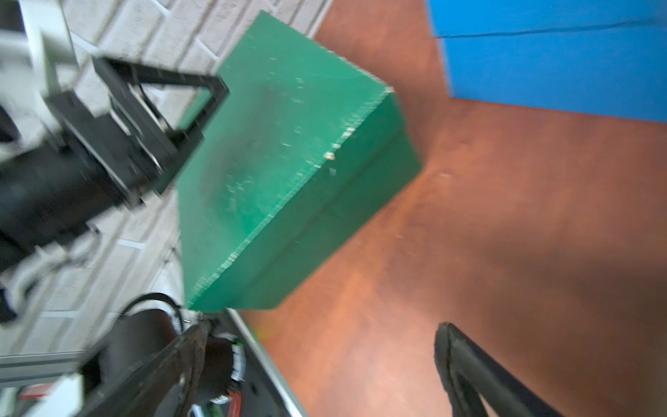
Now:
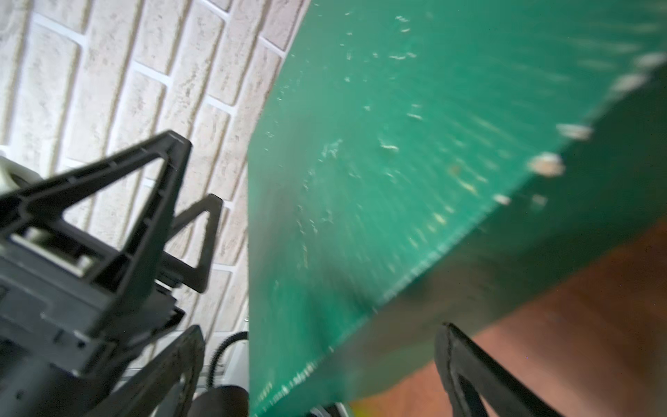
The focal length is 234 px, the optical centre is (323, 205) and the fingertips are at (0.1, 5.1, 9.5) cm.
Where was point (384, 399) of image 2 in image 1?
[276, 314]
